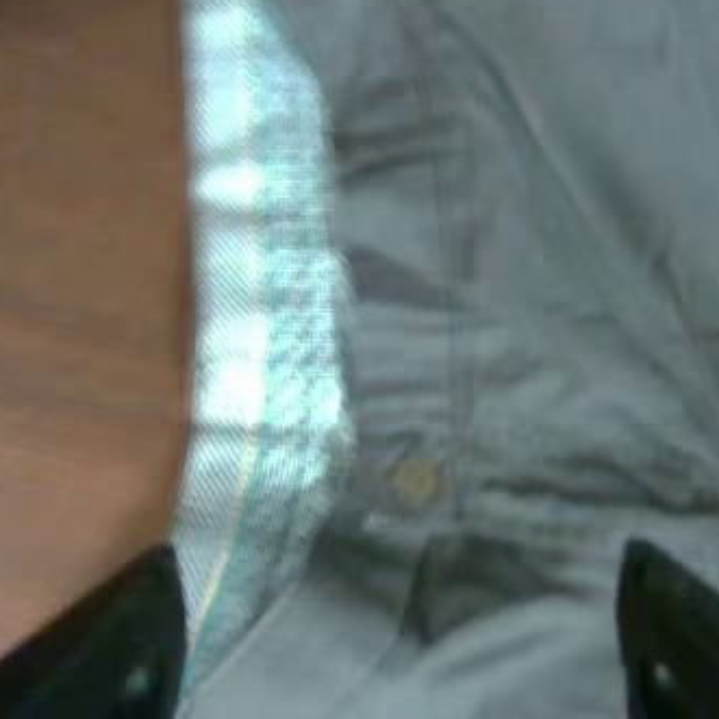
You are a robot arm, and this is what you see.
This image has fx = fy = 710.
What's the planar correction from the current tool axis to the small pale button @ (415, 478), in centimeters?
0.3cm right and 8.3cm down
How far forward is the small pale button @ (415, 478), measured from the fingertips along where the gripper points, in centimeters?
12.8cm
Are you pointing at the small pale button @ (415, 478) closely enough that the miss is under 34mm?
Nope
